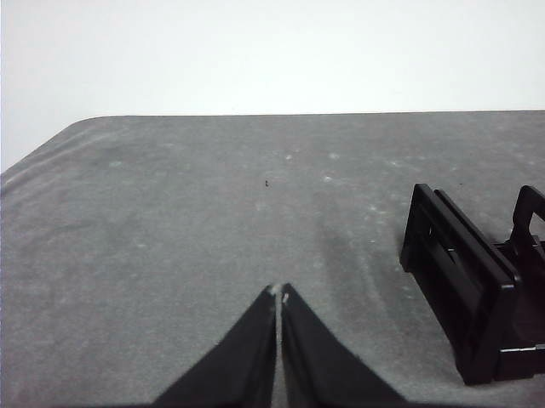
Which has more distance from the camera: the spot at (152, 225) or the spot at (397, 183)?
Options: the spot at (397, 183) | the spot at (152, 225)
the spot at (397, 183)
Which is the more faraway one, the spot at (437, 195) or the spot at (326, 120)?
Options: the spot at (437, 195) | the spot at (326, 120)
the spot at (326, 120)
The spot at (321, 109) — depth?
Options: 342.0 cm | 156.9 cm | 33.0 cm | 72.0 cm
72.0 cm
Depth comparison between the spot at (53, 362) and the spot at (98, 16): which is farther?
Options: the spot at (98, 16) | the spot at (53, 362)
the spot at (98, 16)
